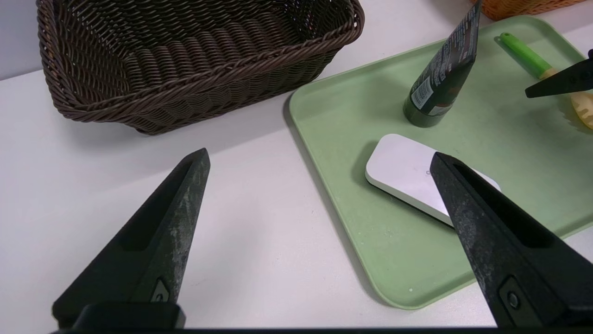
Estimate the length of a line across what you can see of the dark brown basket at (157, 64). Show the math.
Physical size ≈ 26.9 cm
Edges: (43, 67), (324, 67)
Apparent size = 324 - 43 = 281 px
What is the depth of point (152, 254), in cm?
7.0
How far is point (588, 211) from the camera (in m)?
0.306
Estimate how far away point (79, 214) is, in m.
0.313
